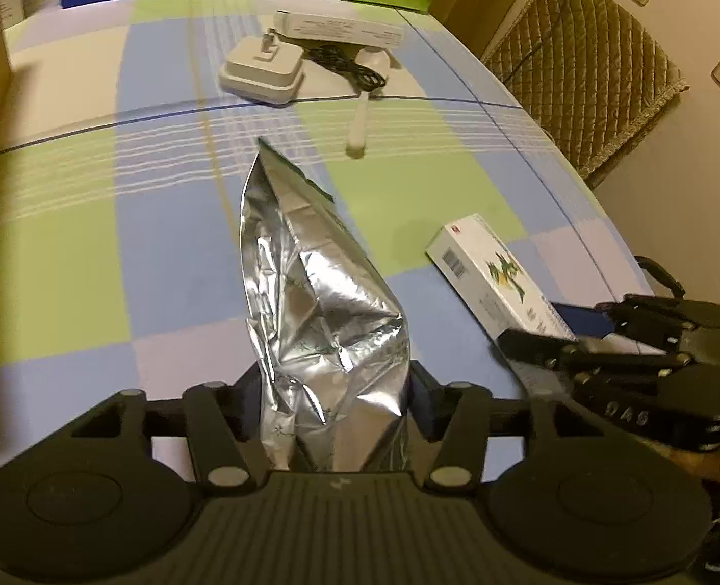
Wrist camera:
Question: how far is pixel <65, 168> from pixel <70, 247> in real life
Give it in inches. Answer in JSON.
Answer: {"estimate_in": 2.7}

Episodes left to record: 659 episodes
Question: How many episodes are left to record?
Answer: There are 659 episodes left to record.

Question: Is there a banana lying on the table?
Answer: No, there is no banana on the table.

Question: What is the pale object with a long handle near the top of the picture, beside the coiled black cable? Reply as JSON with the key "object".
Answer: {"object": "spoon"}

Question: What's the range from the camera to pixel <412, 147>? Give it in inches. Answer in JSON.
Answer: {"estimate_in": 11.8}

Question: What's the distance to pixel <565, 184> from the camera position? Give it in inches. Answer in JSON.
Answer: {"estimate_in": 14.2}

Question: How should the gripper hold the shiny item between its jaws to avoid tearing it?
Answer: Grip gently, without crushing or pulling sharply.

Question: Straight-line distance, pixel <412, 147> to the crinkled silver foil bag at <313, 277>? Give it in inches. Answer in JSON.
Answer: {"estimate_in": 8.2}

